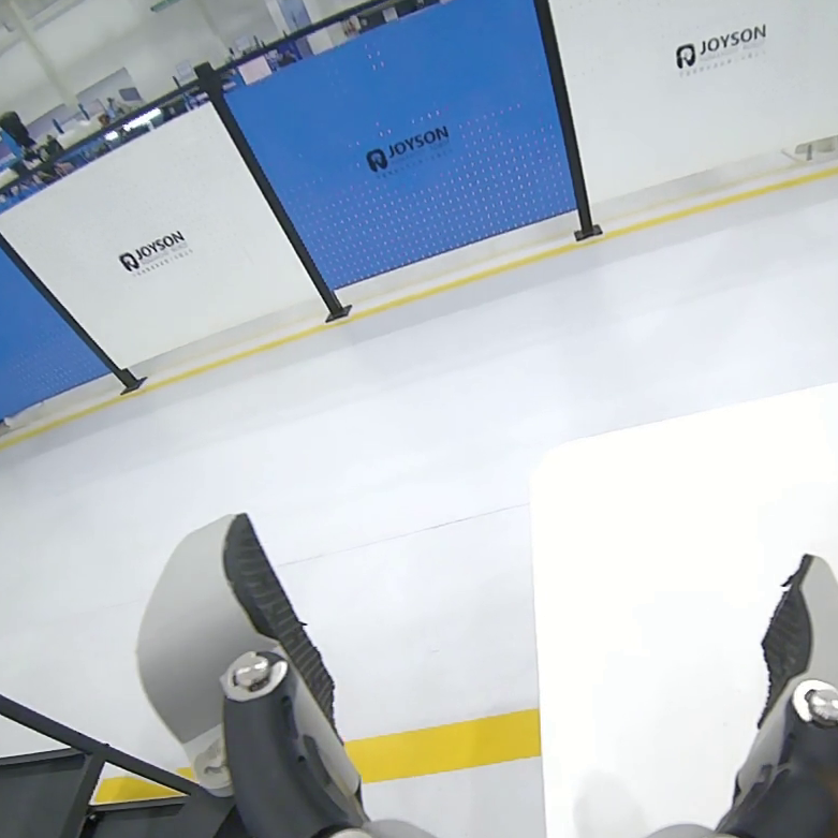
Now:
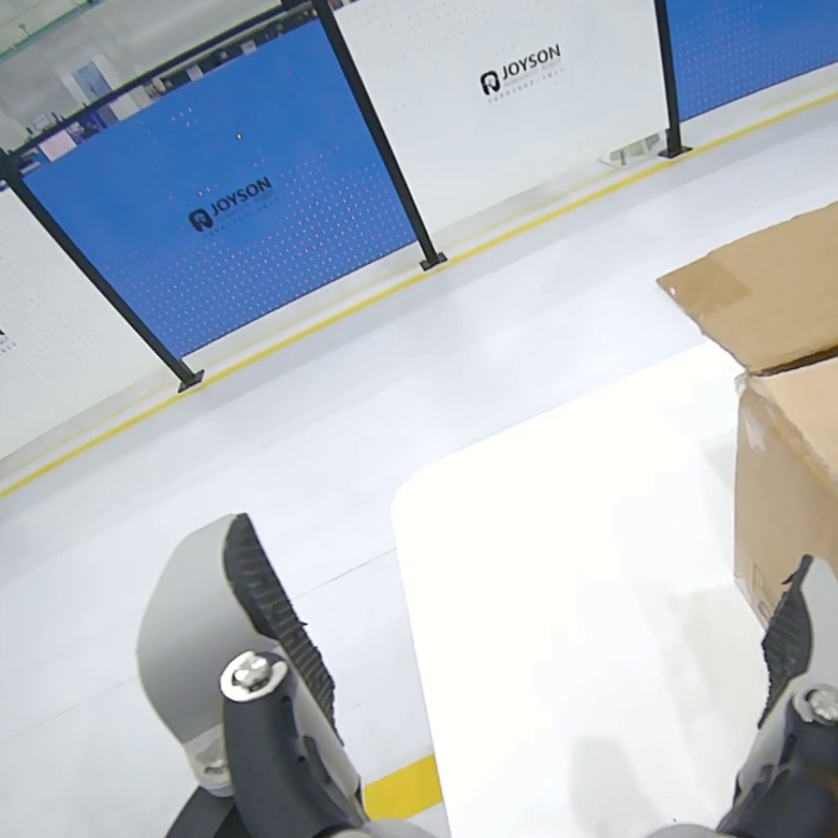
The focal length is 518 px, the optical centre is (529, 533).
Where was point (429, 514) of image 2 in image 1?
[572, 489]
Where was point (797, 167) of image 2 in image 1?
out of view
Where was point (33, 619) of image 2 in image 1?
[165, 503]
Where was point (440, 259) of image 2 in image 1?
[595, 231]
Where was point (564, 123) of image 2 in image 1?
[754, 108]
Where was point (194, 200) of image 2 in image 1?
[374, 139]
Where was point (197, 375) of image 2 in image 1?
[345, 309]
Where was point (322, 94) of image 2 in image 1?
[514, 49]
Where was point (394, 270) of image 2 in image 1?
[547, 236]
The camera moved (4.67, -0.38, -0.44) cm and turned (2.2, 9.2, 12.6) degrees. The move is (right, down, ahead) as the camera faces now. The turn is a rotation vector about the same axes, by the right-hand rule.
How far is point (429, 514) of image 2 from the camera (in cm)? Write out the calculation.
Match in image 1: (572, 489)
Lens distortion: small
With the camera's turn undone = (572, 489) rotated by (-2.2, -9.2, -12.6) degrees = (481, 510)
Parallax in x = 481 - 429 = 52 px
Pixels from centre = 481 - 529 = -48 px
Depth = (focal length × move right - pixels from centre × move ahead) / parallax = (518 × 4.67 - (-48) × (-0.44)) / 52 = (2419.06 - 21.12) / 52 = 2397.94 / 52 = 46.1 cm
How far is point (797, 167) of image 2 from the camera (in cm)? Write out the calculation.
Match in image 1: out of view, so can't triangulate
Estimated depth ≈ 219.8 cm
